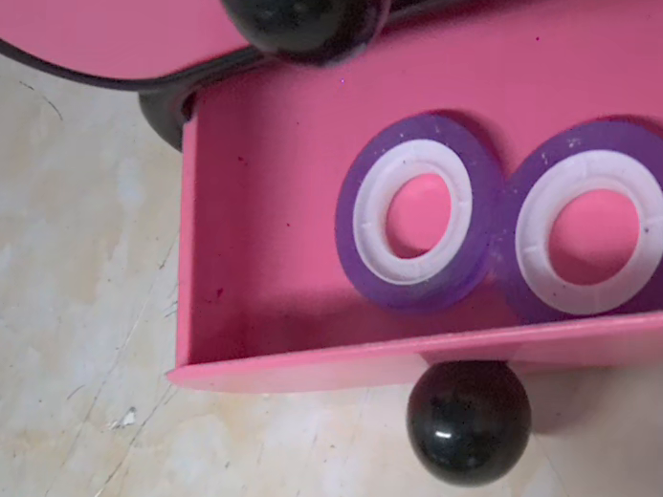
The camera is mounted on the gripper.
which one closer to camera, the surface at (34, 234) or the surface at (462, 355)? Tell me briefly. It looks like the surface at (462, 355) is nearer.
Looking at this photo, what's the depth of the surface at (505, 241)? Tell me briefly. 17.3 centimeters or so.
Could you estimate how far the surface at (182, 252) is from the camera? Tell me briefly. About 21.2 centimeters.
